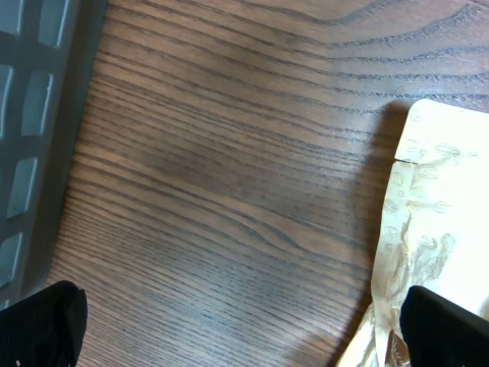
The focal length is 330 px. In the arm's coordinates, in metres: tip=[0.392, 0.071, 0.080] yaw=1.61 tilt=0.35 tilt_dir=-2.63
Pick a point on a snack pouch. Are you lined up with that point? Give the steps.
Snack pouch: pixel (450, 204)
Going straight down, the gripper lands at: (263, 224)
Gap right in the image: about 0.075 m
Gap up in the image: about 0.022 m
Image right, in the arm's axes = (cos(yaw), sin(yaw)) = (cos(1.61), sin(1.61)) = (-0.039, 0.999)
Image up, in the arm's axes = (-sin(yaw), cos(yaw)) = (-0.999, -0.039)
Move = gap right * image right + gap up * image up = 0.075 * (-0.039, 0.999) + 0.022 * (-0.999, -0.039) = (-0.025, 0.074) m
Target = tip + move = (0.392, 0.071) + (-0.025, 0.074) = (0.367, 0.145) m
Length of the move = sqrt((-0.025)^2 + 0.074^2) = 0.078 m
Lined up (within 0.02 m)? 0.078 >= 0.02, so no
